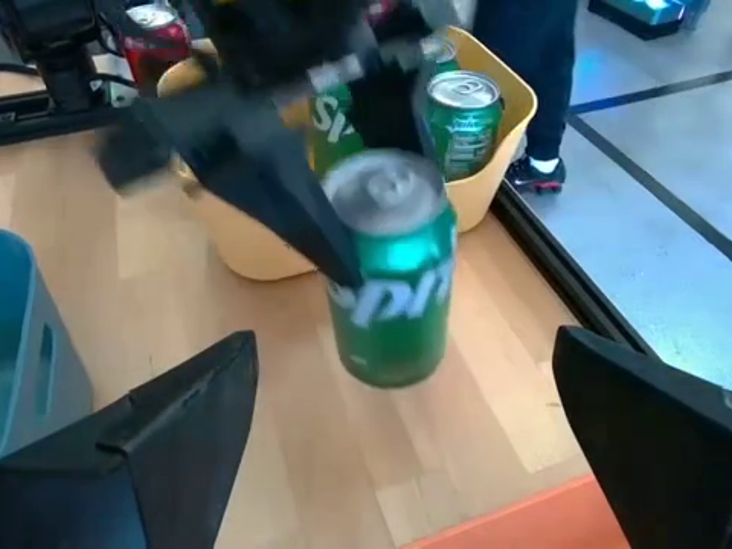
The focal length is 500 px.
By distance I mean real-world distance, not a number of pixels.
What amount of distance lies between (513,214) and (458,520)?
0.872ft

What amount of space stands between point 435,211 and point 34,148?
539 millimetres

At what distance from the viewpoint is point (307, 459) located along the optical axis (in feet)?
1.015

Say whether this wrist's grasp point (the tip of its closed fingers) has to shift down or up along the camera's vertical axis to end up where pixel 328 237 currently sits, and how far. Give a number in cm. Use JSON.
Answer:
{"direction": "up", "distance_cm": 3.3}

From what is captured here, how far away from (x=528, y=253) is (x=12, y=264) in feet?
1.239

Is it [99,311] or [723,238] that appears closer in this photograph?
[99,311]

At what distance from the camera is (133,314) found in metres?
0.390

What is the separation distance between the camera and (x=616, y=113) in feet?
7.004

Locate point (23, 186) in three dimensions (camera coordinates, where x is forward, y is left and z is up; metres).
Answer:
(0.502, 0.354, 0.091)

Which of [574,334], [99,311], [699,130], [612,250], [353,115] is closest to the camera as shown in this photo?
[574,334]

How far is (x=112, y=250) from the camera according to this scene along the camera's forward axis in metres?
0.439

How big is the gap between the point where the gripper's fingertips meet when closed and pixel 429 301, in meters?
0.115

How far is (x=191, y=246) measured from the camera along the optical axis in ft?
1.448

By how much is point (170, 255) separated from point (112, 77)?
0.262 metres

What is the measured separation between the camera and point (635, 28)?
278.0cm

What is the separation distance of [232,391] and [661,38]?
3.326m

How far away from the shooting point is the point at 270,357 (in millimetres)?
361

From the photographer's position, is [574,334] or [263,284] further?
[263,284]

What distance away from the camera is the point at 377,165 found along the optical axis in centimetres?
22.5

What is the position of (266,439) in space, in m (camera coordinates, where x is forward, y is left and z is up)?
(0.319, 0.065, -0.107)

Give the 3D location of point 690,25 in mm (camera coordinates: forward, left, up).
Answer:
(2749, -1820, 1400)

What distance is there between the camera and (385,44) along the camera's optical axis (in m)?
0.232

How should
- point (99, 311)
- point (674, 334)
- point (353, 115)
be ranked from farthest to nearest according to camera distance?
point (674, 334) > point (99, 311) > point (353, 115)

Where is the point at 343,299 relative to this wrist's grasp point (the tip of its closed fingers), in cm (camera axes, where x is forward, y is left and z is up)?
(11.4, 2.0, 0.7)

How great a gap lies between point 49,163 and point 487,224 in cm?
46.7

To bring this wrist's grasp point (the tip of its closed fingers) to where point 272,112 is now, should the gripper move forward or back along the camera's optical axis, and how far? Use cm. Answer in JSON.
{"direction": "forward", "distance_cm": 5.8}

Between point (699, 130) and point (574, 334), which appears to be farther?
point (699, 130)
